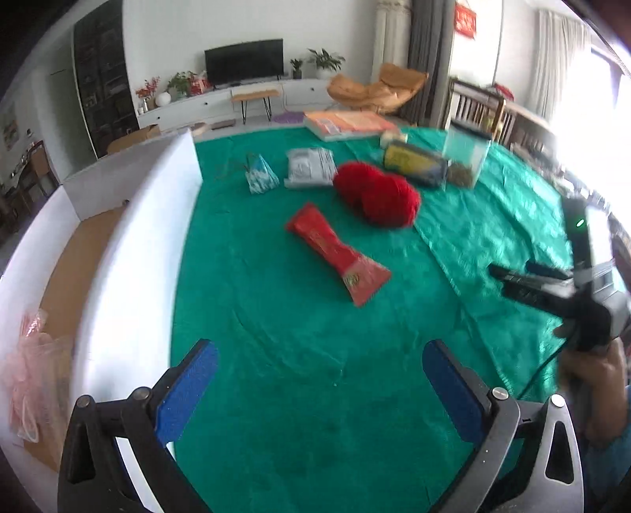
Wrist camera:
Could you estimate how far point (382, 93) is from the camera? Approx. 4.9 feet.
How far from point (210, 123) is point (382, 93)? Approx. 6.2 feet.
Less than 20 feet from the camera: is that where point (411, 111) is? Yes.
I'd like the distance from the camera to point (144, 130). Approx. 5.8 feet.
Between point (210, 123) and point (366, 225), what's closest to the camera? Point (366, 225).
